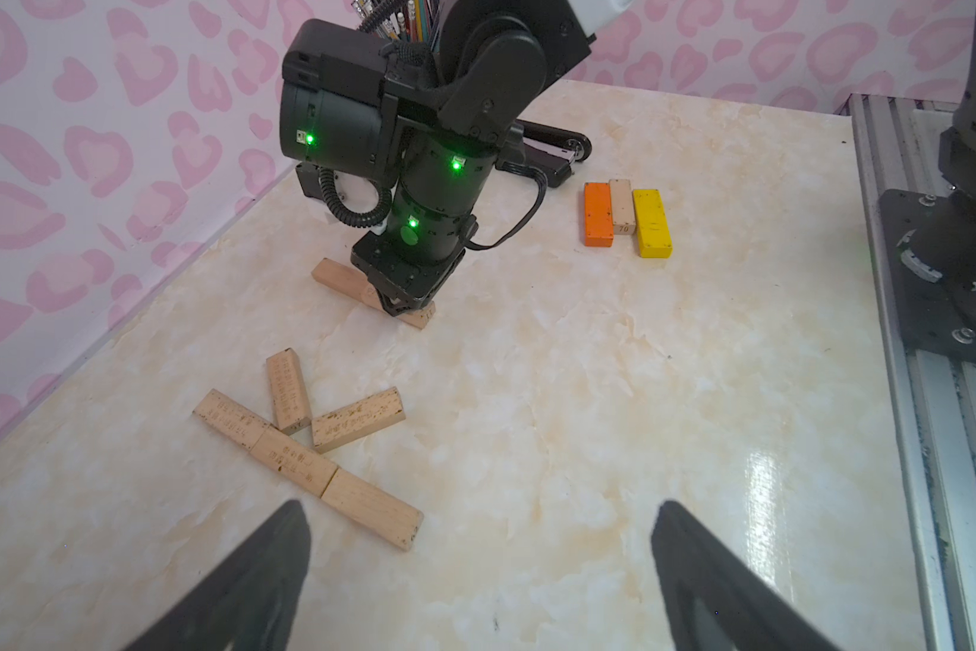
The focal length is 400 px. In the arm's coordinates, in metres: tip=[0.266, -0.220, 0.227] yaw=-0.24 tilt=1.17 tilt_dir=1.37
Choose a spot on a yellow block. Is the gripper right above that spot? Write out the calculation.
Yellow block: pixel (652, 235)
Where the gripper would land: (512, 603)
Offset right in the image ≈ 0.163 m
Offset up in the image ≈ 0.291 m
Image right, in the arm's axes = (cos(yaw), sin(yaw)) = (cos(-0.24), sin(-0.24)) = (0.971, -0.238)
Image up, in the arm's axes = (-sin(yaw), cos(yaw)) = (0.238, 0.971)
Move = offset right * image right + offset up * image up = 0.163 * (0.971, -0.238) + 0.291 * (0.238, 0.971) = (0.228, 0.244) m
Target = tip + move = (0.266, -0.220) + (0.228, 0.244) = (0.494, 0.024) m
Length of the move = sqrt(0.228^2 + 0.244^2) = 0.334 m
Lined up (within 0.02 m)? 0.334 >= 0.02, so no
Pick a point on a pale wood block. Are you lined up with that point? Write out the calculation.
Pale wood block: pixel (379, 411)
Where the gripper would land: (512, 603)
Offset right in the image ≈ -0.105 m
Offset up in the image ≈ 0.123 m
Image right, in the arm's axes = (cos(yaw), sin(yaw)) = (cos(-0.24), sin(-0.24)) = (0.971, -0.238)
Image up, in the arm's axes = (-sin(yaw), cos(yaw)) = (0.238, 0.971)
Move = offset right * image right + offset up * image up = -0.105 * (0.971, -0.238) + 0.123 * (0.238, 0.971) = (-0.073, 0.144) m
Target = tip + move = (0.266, -0.220) + (-0.073, 0.144) = (0.193, -0.076) m
Length of the move = sqrt((-0.073)^2 + 0.144^2) = 0.161 m
Lined up (within 0.02 m)? 0.161 >= 0.02, so no
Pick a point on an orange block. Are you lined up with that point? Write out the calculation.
Orange block: pixel (597, 190)
Where the gripper would land: (512, 603)
Offset right in the image ≈ 0.118 m
Offset up in the image ≈ 0.366 m
Image right, in the arm's axes = (cos(yaw), sin(yaw)) = (cos(-0.24), sin(-0.24)) = (0.971, -0.238)
Image up, in the arm's axes = (-sin(yaw), cos(yaw)) = (0.238, 0.971)
Move = offset right * image right + offset up * image up = 0.118 * (0.971, -0.238) + 0.366 * (0.238, 0.971) = (0.202, 0.327) m
Target = tip + move = (0.266, -0.220) + (0.202, 0.327) = (0.468, 0.107) m
Length of the move = sqrt(0.202^2 + 0.327^2) = 0.384 m
Lined up (within 0.02 m)? 0.384 >= 0.02, so no
